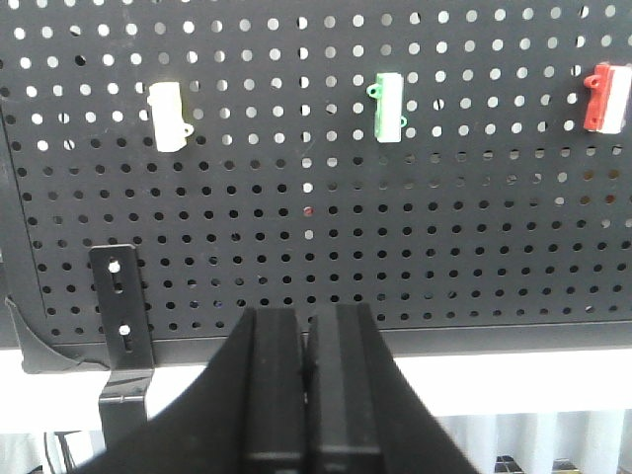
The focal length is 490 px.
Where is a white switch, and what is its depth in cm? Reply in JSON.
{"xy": [169, 117], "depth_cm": 27.7}
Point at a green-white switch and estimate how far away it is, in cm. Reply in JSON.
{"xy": [390, 107], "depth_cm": 27.9}
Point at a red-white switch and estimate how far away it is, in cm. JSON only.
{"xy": [606, 97], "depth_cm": 28.0}
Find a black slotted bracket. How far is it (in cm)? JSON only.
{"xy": [120, 306], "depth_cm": 33.2}
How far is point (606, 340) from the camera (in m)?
0.349
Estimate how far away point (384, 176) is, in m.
0.311
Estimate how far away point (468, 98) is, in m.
0.298
